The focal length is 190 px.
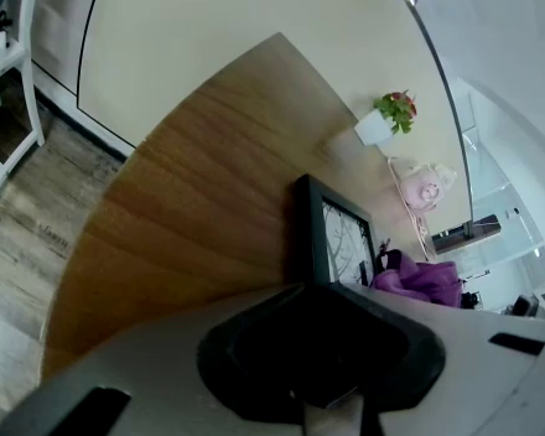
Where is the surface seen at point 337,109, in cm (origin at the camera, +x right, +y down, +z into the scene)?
(12.7, -22.2, 32.3)

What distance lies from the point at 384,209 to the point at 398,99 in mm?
236

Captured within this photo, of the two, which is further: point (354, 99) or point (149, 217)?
point (354, 99)

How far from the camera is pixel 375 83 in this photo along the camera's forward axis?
0.331 m

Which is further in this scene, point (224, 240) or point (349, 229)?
point (349, 229)

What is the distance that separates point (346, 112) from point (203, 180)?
40.3 cm

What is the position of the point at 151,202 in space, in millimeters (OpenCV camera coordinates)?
(-54, -6, 80)

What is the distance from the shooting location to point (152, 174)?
83 millimetres

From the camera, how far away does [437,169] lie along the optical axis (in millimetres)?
385

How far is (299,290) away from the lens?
4.11 inches

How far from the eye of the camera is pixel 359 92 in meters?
0.361

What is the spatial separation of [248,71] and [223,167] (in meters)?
0.129

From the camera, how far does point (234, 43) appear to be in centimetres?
31.7

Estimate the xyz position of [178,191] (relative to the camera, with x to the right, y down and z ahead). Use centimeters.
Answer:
(-4.6, -1.2, 8.9)

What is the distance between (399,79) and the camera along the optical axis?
0.305 meters

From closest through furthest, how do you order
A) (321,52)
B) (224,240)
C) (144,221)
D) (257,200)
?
(144,221) < (224,240) < (257,200) < (321,52)

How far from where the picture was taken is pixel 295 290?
103 millimetres

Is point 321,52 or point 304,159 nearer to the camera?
point 304,159

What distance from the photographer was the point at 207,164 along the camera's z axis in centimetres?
10.4

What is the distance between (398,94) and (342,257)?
37.5 cm

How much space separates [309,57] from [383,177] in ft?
1.090

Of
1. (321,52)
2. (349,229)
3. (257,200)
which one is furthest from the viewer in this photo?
(321,52)

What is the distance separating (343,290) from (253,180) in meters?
0.087
